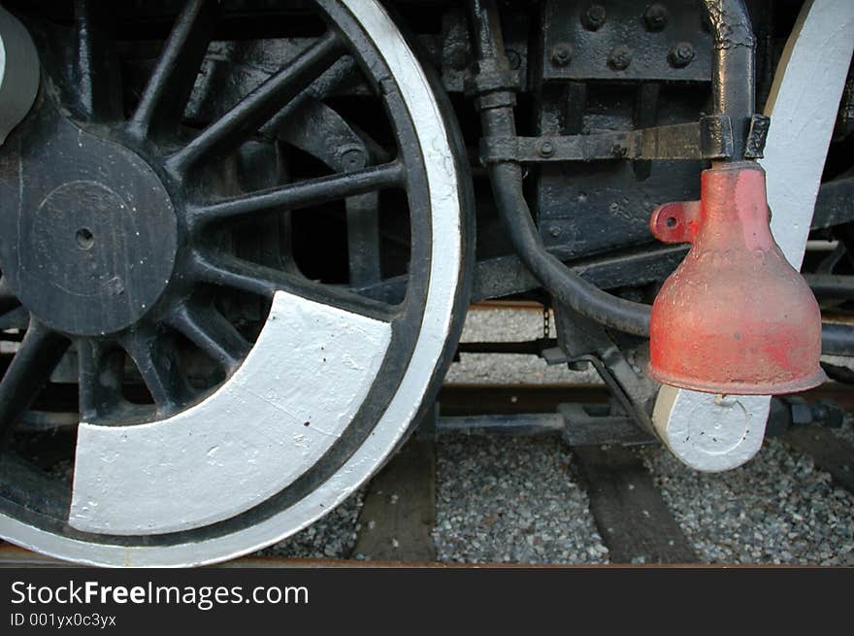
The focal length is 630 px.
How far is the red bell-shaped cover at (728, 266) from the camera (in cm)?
91.0
